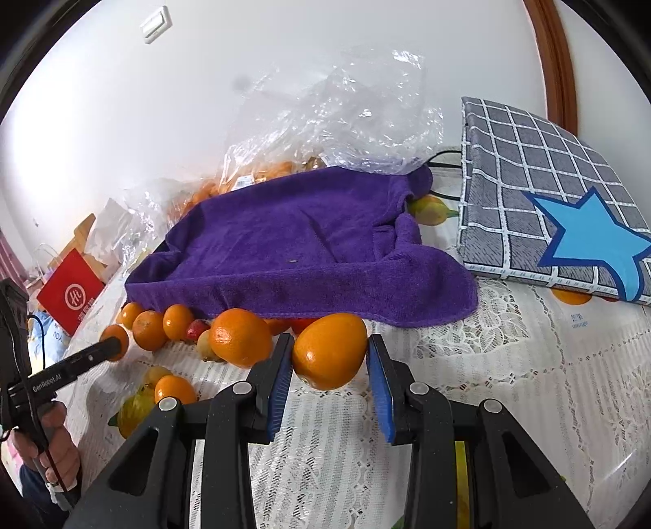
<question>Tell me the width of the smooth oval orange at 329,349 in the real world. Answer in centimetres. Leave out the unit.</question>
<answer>3.3</answer>
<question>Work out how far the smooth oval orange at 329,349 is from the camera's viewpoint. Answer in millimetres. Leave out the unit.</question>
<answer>102</answer>
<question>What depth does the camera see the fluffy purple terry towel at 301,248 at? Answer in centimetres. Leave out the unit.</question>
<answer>24.3</answer>
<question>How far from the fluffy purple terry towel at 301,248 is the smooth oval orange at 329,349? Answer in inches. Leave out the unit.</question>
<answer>6.1</answer>
